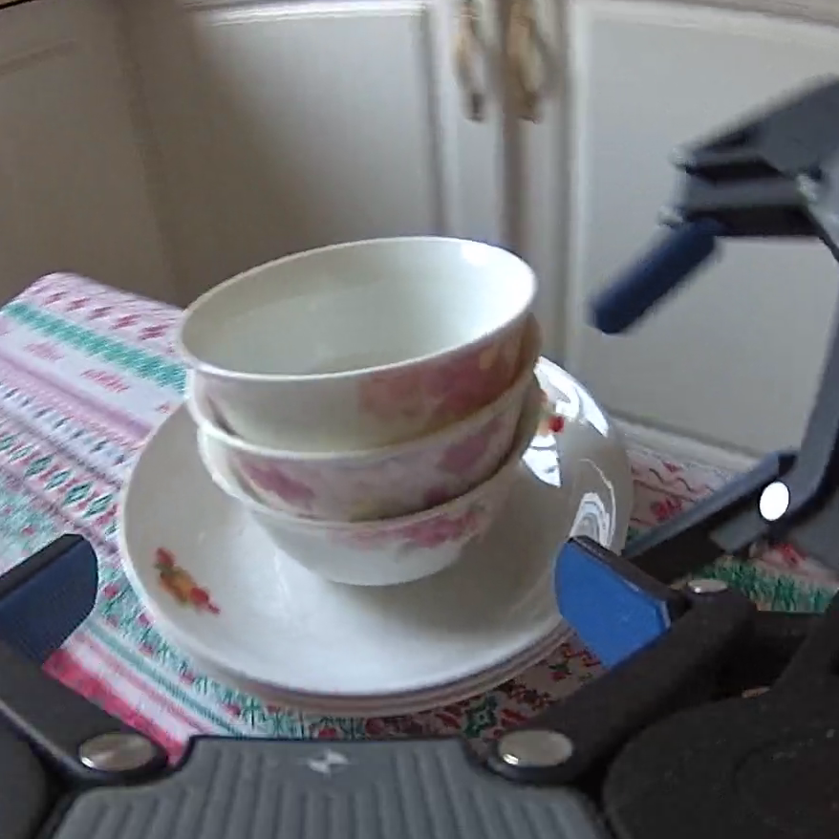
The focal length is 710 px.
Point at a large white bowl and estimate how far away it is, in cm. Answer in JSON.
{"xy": [353, 346], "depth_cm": 25.5}
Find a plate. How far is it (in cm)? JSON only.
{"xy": [236, 605], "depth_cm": 23.8}
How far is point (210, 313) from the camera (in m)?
0.23
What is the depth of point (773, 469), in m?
0.13
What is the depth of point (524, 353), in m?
0.19
